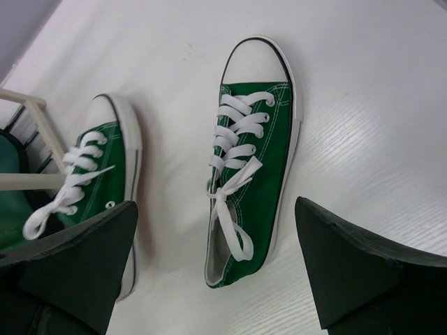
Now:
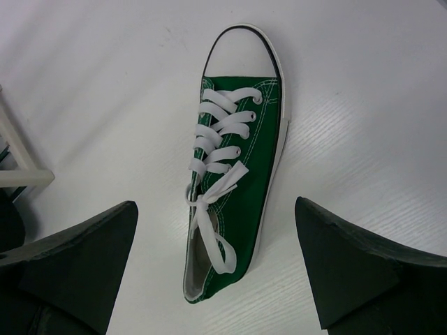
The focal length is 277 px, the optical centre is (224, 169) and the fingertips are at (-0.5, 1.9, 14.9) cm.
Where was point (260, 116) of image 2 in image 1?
[273, 117]
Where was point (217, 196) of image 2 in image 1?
[234, 188]
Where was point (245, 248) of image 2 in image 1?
[262, 239]
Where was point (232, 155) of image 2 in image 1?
[248, 153]
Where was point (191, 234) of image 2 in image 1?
[212, 225]
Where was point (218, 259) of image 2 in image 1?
[237, 247]
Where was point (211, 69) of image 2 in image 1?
[229, 77]
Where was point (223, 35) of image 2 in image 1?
[238, 46]
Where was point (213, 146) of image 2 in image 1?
[230, 145]
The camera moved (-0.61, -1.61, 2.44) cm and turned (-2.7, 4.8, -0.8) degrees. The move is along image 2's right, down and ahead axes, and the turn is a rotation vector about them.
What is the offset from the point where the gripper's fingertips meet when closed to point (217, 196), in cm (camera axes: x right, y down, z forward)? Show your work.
Same point in image 1: (234, 188)
Lens distortion: small
Corrected for the turn = (234, 188) rotated by (2.7, -4.8, 0.8) degrees = (211, 175)
Disparity in y = 175 - 196 = -21 px
Pixels from centre = 175 - 169 = 6 px
Depth = (focal length × move down - pixels from centre × move ahead) / disparity = (277 × (-1.61) - 6 × 2.44) / (-21) = (-445.97 - 14.64) / (-21) = -460.61 / (-21) = 21.9 cm
Right of the camera = (x - centre x) × depth / focal length = (217 - 224) × 21.9 / 277 = -0.6 cm
Down from the camera = (y - centre y) × depth / focal length = (196 - 169) × 21.9 / 277 = 2.1 cm
Offset = (right, down, depth) - fingertips = (-0.6, 2.1, 21.9) - (-0.5, 1.9, 14.9) = (-0.1, 0.2, 7.0) cm
If I closed now, would that point be between the fingertips? no
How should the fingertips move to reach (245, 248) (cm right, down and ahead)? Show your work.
Same point in image 1: (262, 239)
Lens distortion: small
Corrected for the turn = (262, 239) rotated by (2.7, -4.8, 0.8) degrees = (237, 225)
Disparity in y = 225 - 248 = -23 px
Pixels from centre = 225 - 169 = 56 px
Depth = (focal length × move down - pixels from centre × move ahead) / disparity = (277 × (-1.61) - 56 × 2.44) / (-23) = (-445.97 - 136.64) / (-23) = -582.61 / (-23) = 25.3 cm
Right of the camera = (x - centre x) × depth / focal length = (245 - 224) × 25.3 / 277 = 1.9 cm
Down from the camera = (y - centre y) × depth / focal length = (248 - 169) × 25.3 / 277 = 7.2 cm
Offset = (right, down, depth) - fingertips = (1.9, 7.2, 25.3) - (-0.5, 1.9, 14.9) = (2.4, 5.3, 10.4) cm
If I closed now, would that point be between the fingertips? no
